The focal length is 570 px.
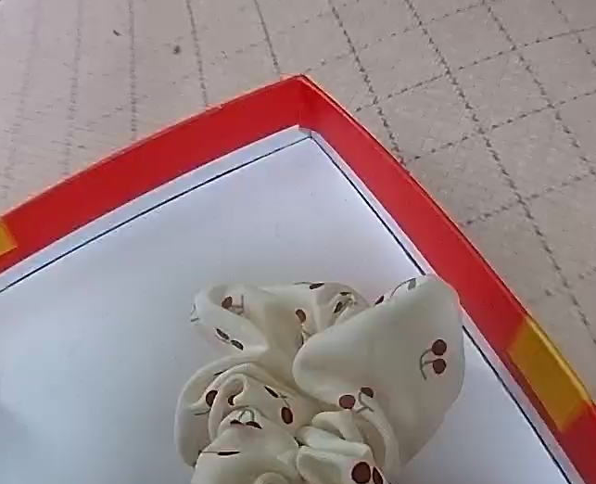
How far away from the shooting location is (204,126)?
0.204m

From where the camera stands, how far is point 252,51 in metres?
0.266

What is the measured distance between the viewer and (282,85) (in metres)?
0.204

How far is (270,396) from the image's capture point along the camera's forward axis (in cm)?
10.4

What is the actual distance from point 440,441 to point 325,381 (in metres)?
0.051

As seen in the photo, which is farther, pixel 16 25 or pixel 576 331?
pixel 16 25

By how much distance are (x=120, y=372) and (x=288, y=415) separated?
0.281ft

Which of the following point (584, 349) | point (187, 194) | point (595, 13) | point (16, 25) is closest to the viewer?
point (584, 349)

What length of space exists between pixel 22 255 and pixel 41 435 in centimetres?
7.4

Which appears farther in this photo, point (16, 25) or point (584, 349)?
point (16, 25)

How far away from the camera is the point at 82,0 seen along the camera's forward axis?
34.8cm

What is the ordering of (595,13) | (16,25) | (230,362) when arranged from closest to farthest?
(230,362) < (595,13) < (16,25)

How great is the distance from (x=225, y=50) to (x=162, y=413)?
0.607 feet

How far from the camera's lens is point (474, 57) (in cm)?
23.4

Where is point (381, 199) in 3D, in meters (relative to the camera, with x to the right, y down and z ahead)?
(0.027, -0.014, 0.183)

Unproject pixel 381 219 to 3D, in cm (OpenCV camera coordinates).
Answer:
(2.7, -0.8, 18.3)

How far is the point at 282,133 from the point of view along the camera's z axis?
0.215 meters

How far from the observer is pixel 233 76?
10.21 inches

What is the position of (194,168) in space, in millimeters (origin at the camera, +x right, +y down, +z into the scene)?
(-39, -28, 211)

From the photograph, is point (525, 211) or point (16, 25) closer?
point (525, 211)

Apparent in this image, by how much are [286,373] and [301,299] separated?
0.022 meters

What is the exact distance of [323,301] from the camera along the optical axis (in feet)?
0.406

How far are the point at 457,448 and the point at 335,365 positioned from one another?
5.3 cm
